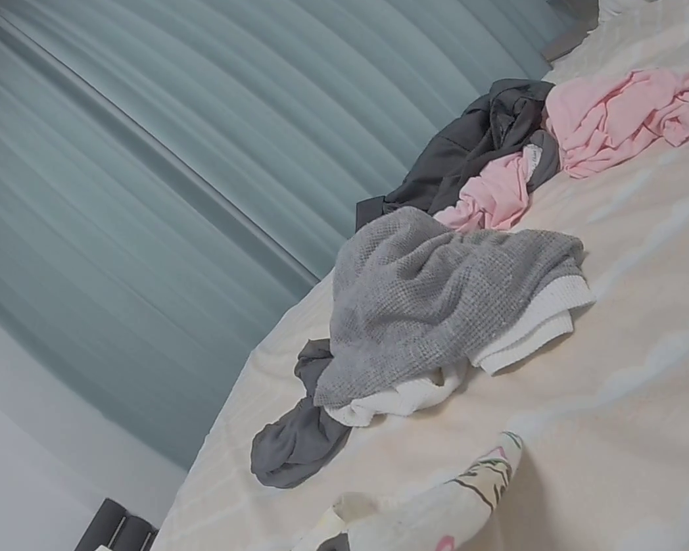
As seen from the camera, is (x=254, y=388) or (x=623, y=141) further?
(x=254, y=388)

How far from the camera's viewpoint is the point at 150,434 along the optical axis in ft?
6.010

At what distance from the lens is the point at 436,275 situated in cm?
24.5

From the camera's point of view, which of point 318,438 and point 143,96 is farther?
point 143,96

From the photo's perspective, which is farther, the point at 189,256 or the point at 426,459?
the point at 189,256

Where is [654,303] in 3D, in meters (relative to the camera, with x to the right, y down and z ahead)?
(0.162, 0.005, 0.142)

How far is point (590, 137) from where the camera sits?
0.298 meters

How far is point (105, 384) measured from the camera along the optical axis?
1.722m

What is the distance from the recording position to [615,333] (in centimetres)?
15.2

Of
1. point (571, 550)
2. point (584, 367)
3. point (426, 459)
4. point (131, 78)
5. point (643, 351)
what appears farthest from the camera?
point (131, 78)

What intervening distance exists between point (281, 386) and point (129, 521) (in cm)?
187.5

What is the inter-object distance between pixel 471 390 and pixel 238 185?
1.340 m

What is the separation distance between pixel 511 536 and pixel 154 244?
1.681 m

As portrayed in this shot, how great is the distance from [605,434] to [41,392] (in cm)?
253.6

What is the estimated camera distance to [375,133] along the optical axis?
50.30 inches

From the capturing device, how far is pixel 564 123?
325 millimetres

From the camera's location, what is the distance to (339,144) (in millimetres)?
1298

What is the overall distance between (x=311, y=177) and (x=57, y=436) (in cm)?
203.3

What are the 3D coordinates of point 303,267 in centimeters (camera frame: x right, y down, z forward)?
(-17.2, -3.7, 145.0)

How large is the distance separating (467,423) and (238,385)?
94.3 cm

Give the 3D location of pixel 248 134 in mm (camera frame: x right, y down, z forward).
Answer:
(-364, -558, 1302)

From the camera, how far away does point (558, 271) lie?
0.200m

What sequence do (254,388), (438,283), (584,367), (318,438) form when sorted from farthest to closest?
(254,388)
(318,438)
(438,283)
(584,367)
